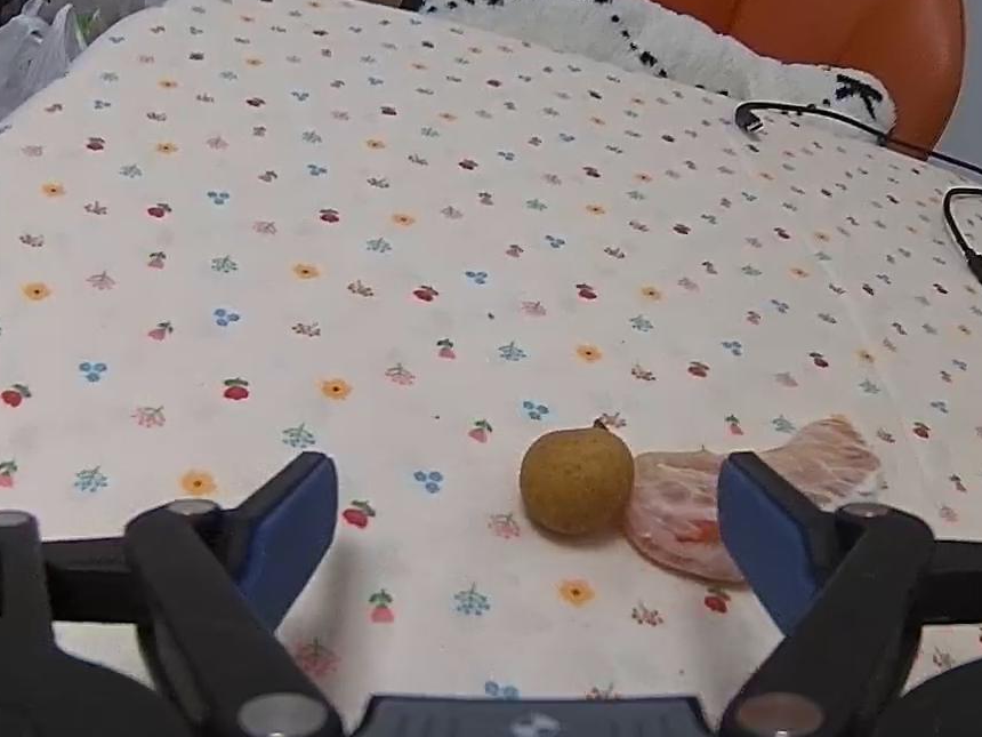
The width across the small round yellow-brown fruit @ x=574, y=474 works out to 1.0 inches.
